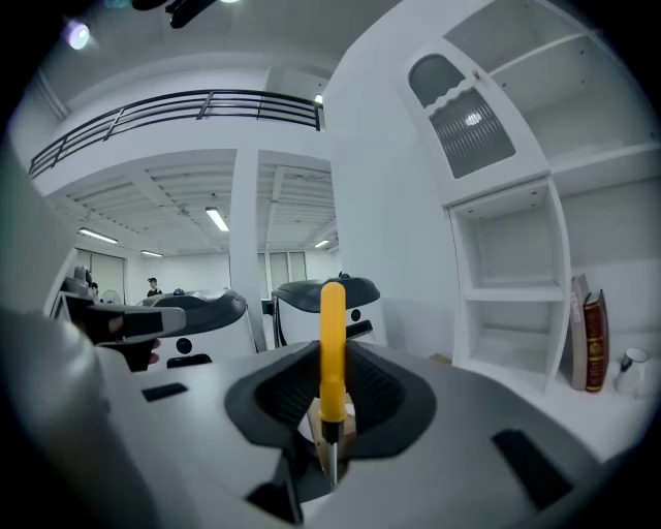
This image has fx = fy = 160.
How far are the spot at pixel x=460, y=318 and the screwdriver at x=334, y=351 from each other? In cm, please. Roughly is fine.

46

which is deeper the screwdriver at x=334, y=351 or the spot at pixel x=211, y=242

spot at pixel x=211, y=242

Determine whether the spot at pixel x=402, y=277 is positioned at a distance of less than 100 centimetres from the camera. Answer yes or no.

yes

